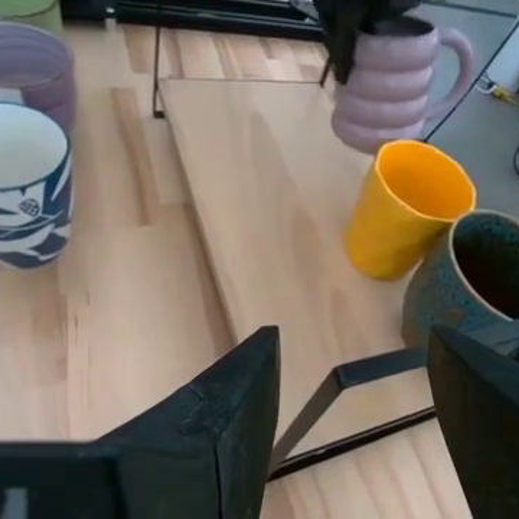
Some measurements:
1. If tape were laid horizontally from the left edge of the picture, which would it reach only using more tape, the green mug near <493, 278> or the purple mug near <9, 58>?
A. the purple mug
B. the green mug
B.
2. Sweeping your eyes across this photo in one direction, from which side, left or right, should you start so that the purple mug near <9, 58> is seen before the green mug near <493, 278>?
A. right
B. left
B.
